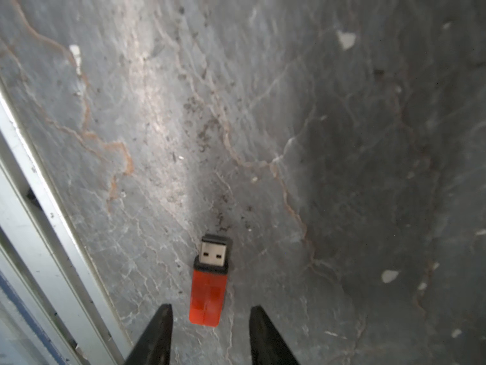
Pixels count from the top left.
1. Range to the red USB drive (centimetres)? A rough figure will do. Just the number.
11
